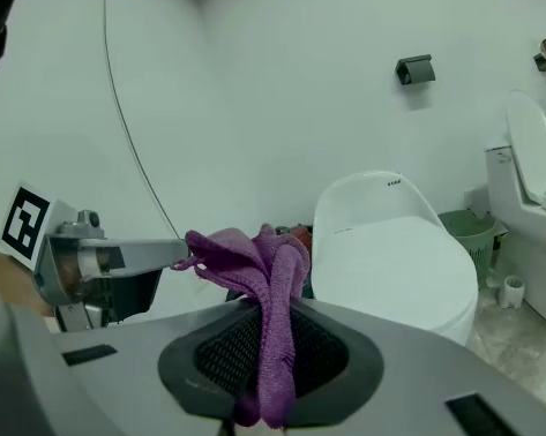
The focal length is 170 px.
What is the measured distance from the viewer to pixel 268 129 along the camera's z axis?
0.988 m

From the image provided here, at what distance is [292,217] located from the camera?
3.589ft

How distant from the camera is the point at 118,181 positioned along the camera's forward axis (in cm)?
45.3

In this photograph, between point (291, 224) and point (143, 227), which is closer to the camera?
point (143, 227)

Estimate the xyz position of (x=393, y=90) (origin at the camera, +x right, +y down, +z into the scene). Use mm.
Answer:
(617, -646, 657)

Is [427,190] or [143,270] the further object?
[427,190]

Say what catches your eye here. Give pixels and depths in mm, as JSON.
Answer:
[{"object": "cloth", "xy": [264, 285], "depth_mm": 97}, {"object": "toilet", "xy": [393, 250], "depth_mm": 388}]

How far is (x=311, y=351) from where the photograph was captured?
0.250 feet

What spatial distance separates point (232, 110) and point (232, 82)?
200mm

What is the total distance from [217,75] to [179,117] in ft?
1.980

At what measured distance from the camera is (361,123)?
2.557 feet

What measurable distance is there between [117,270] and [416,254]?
52.9 centimetres

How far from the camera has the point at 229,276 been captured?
0.100 meters

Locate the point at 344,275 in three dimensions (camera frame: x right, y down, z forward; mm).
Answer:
(169, 136, 387)

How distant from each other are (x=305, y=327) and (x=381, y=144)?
0.977 m

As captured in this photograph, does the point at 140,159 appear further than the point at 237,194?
No

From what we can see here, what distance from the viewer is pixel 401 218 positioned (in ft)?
1.650

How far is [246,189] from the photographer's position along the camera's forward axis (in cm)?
108.3
